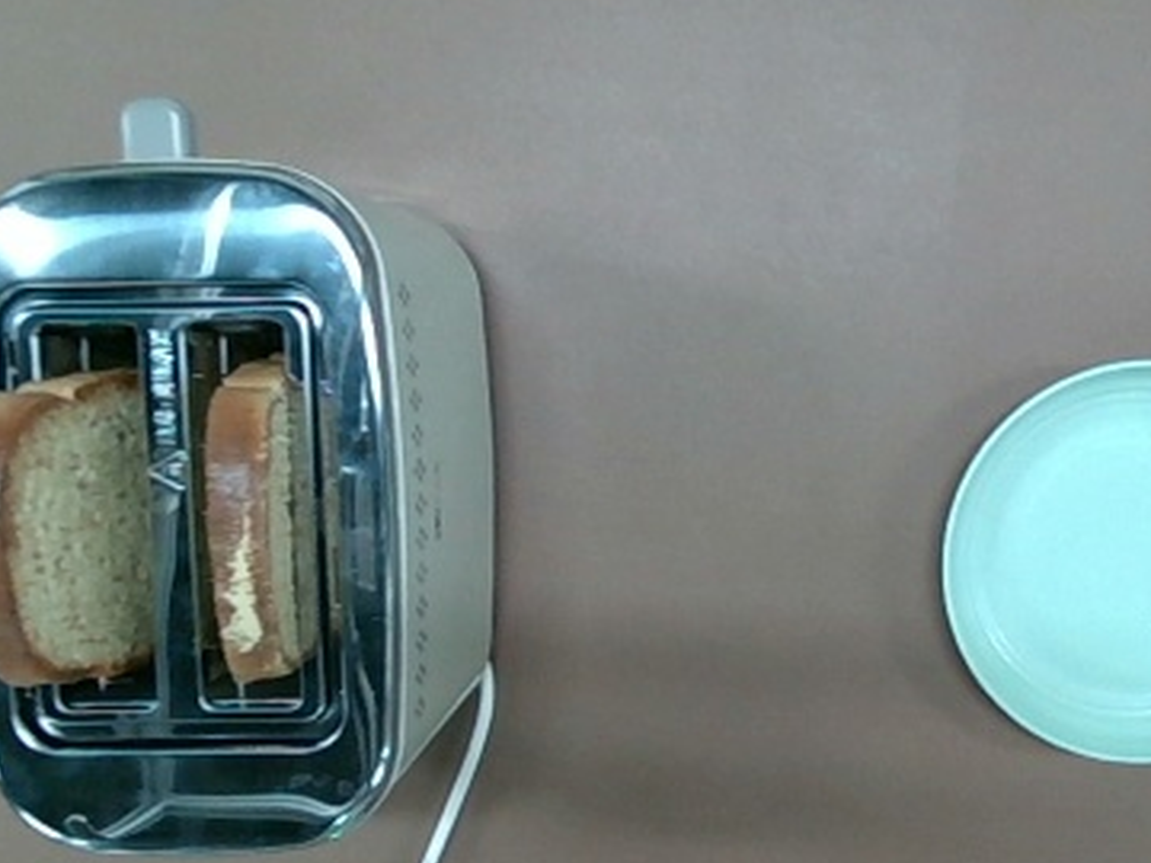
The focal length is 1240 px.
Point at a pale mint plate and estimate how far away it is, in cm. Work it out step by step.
Location: (1146, 541)
Edge pixels: (1146, 362), (1146, 762)
Apparent size = 762 - 362 = 400 px
Real size ~ 19.9 cm
Distance = focal length * real size / apparent size = 1240 * 19.9 / 400 = 61.7 cm
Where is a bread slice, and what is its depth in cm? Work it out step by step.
Location: (52, 452)
Edge pixels: (45, 383), (54, 683)
Apparent size = sqrt((54 - 45)**2 + (683 - 383)**2) = 300 px
Real size ~ 10.1 cm
Distance = focal length * real size / apparent size = 1240 * 10.1 / 300 = 41.7 cm
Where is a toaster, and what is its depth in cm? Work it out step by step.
Location: (180, 266)
Edge pixels: (216, 161), (240, 848)
Apparent size = sqrt((240 - 216)**2 + (848 - 161)**2) = 687 px
Real size ~ 24.6 cm
Distance = focal length * real size / apparent size = 1240 * 24.6 / 687 = 44.4 cm
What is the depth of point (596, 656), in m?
0.628
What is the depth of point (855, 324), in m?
0.613
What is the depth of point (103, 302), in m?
0.429
